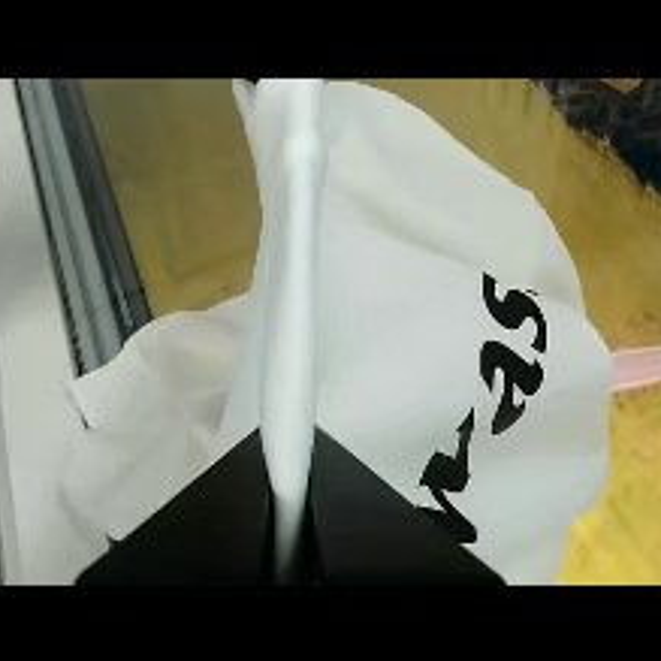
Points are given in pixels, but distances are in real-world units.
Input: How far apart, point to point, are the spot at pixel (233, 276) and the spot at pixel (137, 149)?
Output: 0.242 m
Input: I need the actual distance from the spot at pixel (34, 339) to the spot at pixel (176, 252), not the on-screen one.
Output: 0.151 m
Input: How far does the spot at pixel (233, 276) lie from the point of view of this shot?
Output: 0.617 m
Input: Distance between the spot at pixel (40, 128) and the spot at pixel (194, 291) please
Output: 0.358 m
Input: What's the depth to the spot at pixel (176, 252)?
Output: 0.649 m
